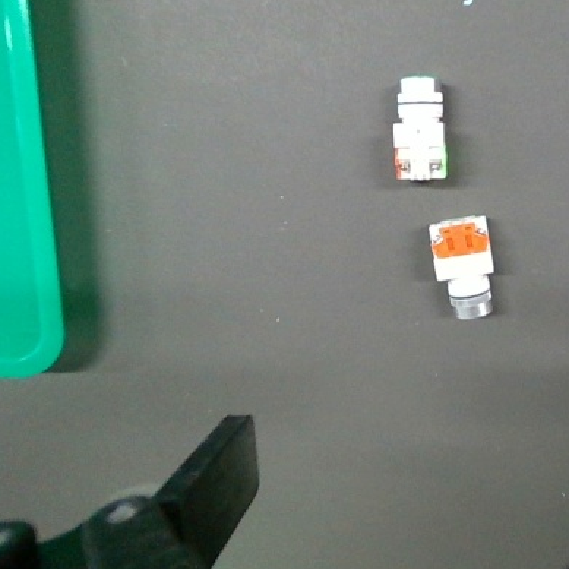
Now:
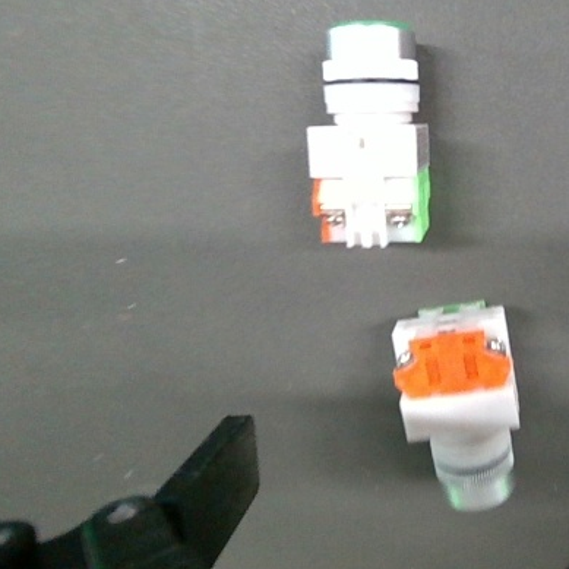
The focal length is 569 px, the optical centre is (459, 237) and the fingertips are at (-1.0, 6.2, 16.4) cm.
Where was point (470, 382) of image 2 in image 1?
[468, 249]
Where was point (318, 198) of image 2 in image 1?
[397, 157]
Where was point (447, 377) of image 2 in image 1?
[457, 247]
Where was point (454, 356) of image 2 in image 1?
[460, 236]
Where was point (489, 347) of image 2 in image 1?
[477, 231]
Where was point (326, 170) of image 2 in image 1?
[401, 144]
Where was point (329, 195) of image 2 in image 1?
[402, 156]
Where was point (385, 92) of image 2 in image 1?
[427, 108]
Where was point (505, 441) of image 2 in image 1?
[486, 284]
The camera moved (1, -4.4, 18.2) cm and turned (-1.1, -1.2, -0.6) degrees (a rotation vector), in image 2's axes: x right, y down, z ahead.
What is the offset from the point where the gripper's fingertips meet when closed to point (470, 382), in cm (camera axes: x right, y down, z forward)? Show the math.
Match in image 1: (468, 249)
Lens distortion: small
Corrected for the turn = (468, 249) rotated by (1.1, 1.2, 0.6) degrees = (480, 238)
Disparity in y = 238 - 382 = -144 px
Pixels from centre = 238 - 237 = 1 px
Depth = (focal length * move down - pixels from centre * move ahead) / disparity = (569 * (-4.4) - 1 * 18.2) / (-144) = (-2503.6 - 18.2) / (-144) = -2521.8 / (-144) = 17.5 cm
Right of the camera = (x - centre x) * depth / focal length = (470 - 459) * 17.5 / 569 = 0.3 cm
Down from the camera = (y - centre y) * depth / focal length = (382 - 237) * 17.5 / 569 = 4.5 cm
Offset = (right, down, depth) - fingertips = (0.3, 4.5, 17.5) - (-1.0, 6.2, 16.4) = (1.3, -1.7, 1.1) cm
Is that point where the fingertips would close? maybe
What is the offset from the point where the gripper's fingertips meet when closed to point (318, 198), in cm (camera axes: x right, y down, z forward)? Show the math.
Match in image 1: (397, 157)
Lens distortion: small
Corrected for the turn = (397, 157) rotated by (1.1, 1.2, 0.6) degrees = (410, 145)
Disparity in x = 410 - 318 = 92 px
Pixels from centre = 410 - 459 = -49 px
Depth = (focal length * move right - pixels from centre * move ahead) / disparity = (569 * 1 - (-49) * 18.2) / 92 = (569 - (-891.8)) / 92 = 1460.8 / 92 = 15.9 cm
Right of the camera = (x - centre x) * depth / focal length = (318 - 459) * 15.9 / 569 = -3.9 cm
Down from the camera = (y - centre y) * depth / focal length = (198 - 237) * 15.9 / 569 = -1.1 cm
Offset = (right, down, depth) - fingertips = (-3.9, -1.1, 15.9) - (-1.0, 6.2, 16.4) = (-2.9, -7.3, -0.5) cm
Is that point where the fingertips would close? no
